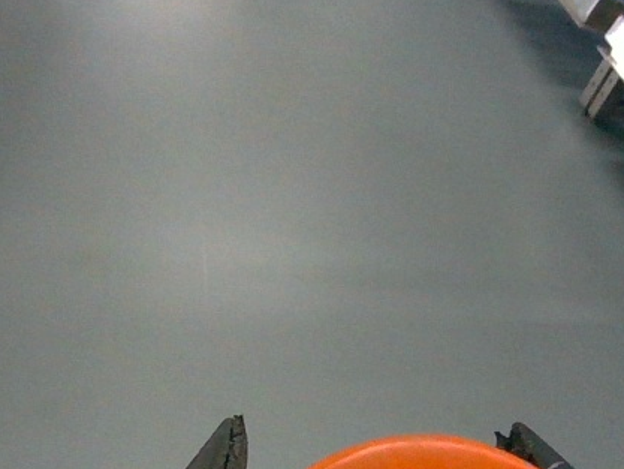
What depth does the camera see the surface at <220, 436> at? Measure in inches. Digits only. 3.7
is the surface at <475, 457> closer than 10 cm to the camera yes
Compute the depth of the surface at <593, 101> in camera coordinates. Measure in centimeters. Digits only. 214.7
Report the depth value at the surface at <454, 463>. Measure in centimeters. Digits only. 6.5
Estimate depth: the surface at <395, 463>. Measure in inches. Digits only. 2.5
